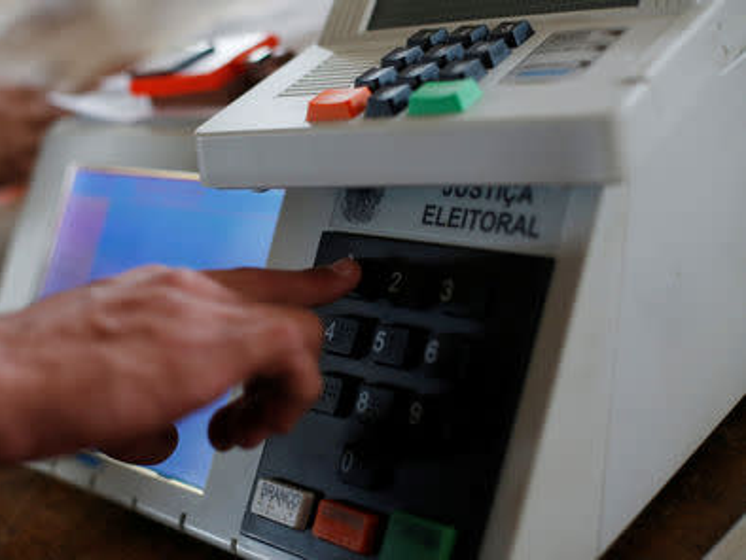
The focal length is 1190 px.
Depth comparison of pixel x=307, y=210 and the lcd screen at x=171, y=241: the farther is the lcd screen at x=171, y=241.
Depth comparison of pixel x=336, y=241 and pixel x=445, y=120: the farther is pixel x=336, y=241.
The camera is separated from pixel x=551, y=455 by 383 millimeters.
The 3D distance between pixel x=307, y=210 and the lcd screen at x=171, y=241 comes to 105 millimeters.
